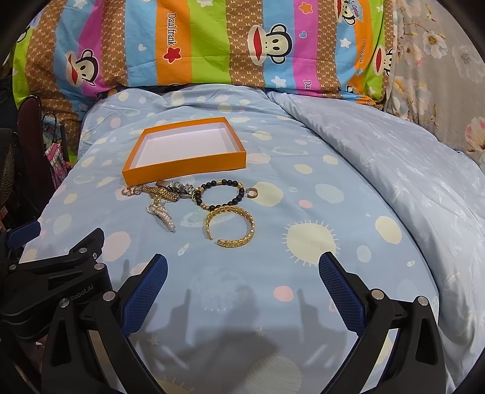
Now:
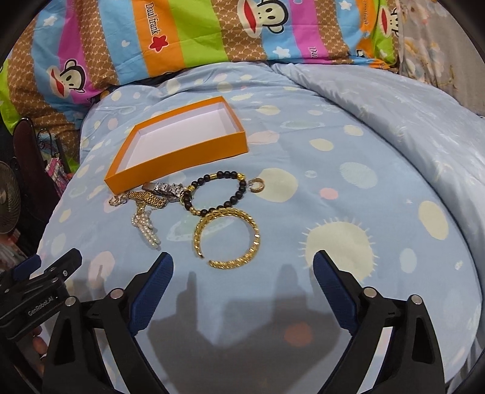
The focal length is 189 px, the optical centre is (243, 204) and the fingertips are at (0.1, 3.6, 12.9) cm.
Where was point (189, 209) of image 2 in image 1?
[200, 204]
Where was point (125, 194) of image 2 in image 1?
[138, 187]
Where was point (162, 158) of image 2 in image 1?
[175, 163]
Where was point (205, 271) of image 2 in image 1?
[213, 248]
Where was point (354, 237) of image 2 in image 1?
[322, 234]
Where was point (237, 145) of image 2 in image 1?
[238, 161]
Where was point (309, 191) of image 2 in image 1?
[291, 201]
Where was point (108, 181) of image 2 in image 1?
[125, 173]
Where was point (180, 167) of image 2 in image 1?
[190, 172]
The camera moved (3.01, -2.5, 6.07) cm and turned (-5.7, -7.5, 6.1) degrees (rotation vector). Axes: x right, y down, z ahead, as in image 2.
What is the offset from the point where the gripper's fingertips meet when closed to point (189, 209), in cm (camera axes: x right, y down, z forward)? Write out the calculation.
In image 1: (200, 204)
Lens distortion: small
With the camera's turn undone = (200, 204) rotated by (5.7, 7.5, -6.1) degrees = (225, 189)
Parallax in x = 225 - 189 = 36 px
Pixels from centre = 225 - 243 = -18 px
Depth = (focal length * move right - pixels from centre * move ahead) / parallax = (189 * 3.01 - (-18) * 6.07) / 36 = (568.89 - (-109.26)) / 36 = 678.15 / 36 = 18.8 cm
Right of the camera ~ -5.6 cm
Down from the camera ~ 0.5 cm
From the fingertips = (right, down, depth) - fingertips = (-5.6, 0.5, 18.8) - (0.1, 3.6, 12.9) = (-5.7, -3.1, 5.9) cm
Between the fingers? no
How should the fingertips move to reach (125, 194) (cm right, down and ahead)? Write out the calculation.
In image 1: (138, 187)
Lens distortion: too large to triangulate
Depth by eye ~ 23.1 cm
Right of the camera ~ -16.8 cm
Down from the camera ~ -1.3 cm
From the fingertips = (right, down, depth) - fingertips = (-16.8, -1.3, 23.1) - (0.1, 3.6, 12.9) = (-16.9, -4.9, 10.2) cm
Between the fingers? no
